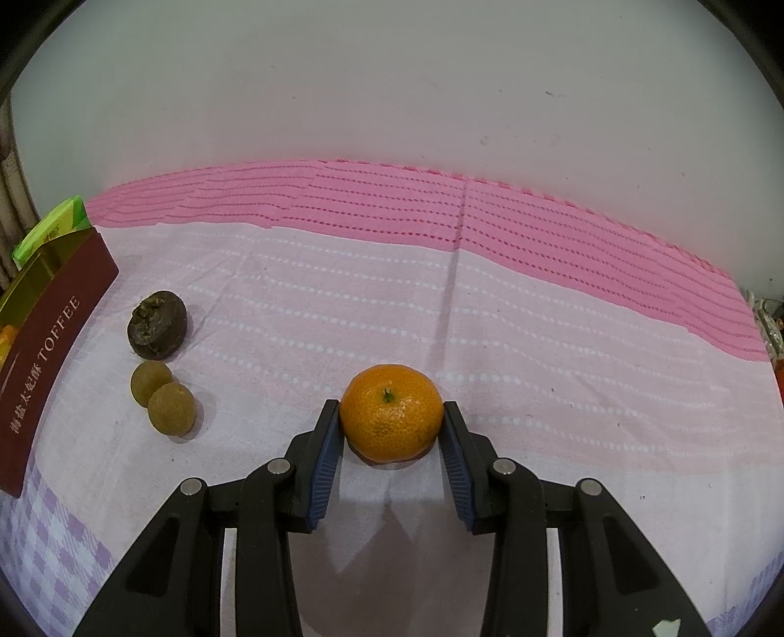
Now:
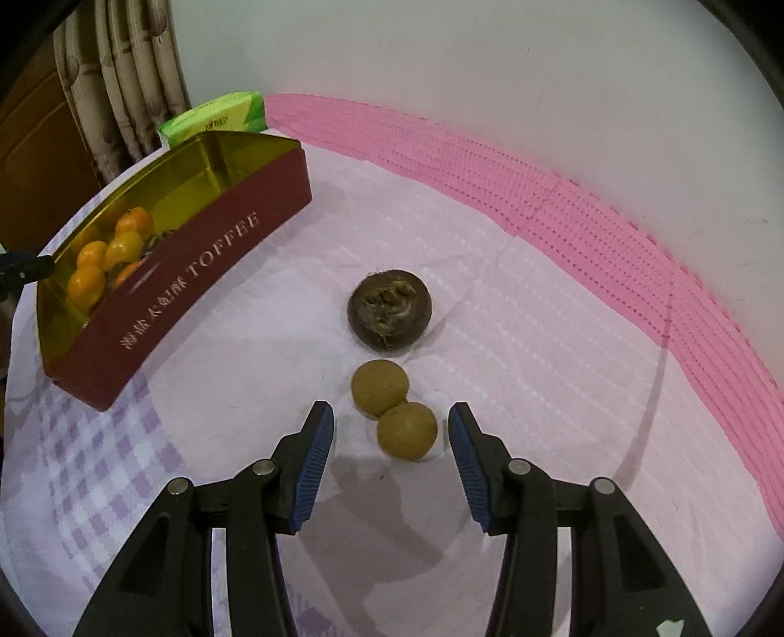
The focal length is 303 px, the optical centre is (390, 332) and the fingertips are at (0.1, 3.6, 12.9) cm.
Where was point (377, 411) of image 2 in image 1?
[146, 400]
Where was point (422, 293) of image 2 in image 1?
[171, 301]
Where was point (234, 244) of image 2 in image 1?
[66, 326]
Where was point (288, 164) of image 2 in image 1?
[90, 248]
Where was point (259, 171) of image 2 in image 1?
[69, 261]
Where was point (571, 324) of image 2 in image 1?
[332, 271]
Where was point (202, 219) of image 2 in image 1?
[37, 313]
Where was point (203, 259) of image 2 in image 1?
[47, 345]
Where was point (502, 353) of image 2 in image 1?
[254, 322]
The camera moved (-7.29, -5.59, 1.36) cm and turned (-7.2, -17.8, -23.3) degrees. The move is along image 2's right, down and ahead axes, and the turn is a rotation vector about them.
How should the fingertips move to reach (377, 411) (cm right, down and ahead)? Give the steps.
In image 1: (146, 400)
Lens distortion: significant, but it mostly cancels in the depth
With the camera's turn undone = (146, 400) rotated by (7.2, 17.8, 23.3) degrees = (273, 286)
Parallax in y = 286 − 411 = -125 px
Pixels from centre = 286 − 332 = -46 px
Depth = (focal length × move down − pixels from centre × move ahead) / parallax = (303 × (-5.59) − (-46) × 1.36) / (-125) = (-1693.77 − (-62.56)) / (-125) = -1631.21 / (-125) = 13.0 cm
Right of the camera = (x − centre x) × depth / focal length = (377 − 390) × 13.0 / 303 = -0.6 cm
Down from the camera = (y − centre y) × depth / focal length = (411 − 332) × 13.0 / 303 = 3.4 cm
Offset = (right, down, depth) − fingertips = (-0.6, 3.4, 13.0) − (0.1, 3.6, 12.9) = (-0.7, -0.2, 0.1) cm
Is that point where the fingertips would close? yes
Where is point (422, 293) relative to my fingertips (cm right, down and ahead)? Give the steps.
In image 1: (171, 301)
Lens distortion: too large to triangulate
Depth by eye ≈ 14.6 cm
Right of the camera = (x − centre x) × depth / focal length = (422 − 390) × 14.6 / 303 = 1.5 cm
Down from the camera = (y − centre y) × depth / focal length = (293 − 332) × 14.6 / 303 = -1.9 cm
Offset = (right, down, depth) − fingertips = (1.5, -1.9, 14.6) − (0.1, 3.6, 12.9) = (1.4, -5.5, 1.7) cm
Is that point where the fingertips would close? no
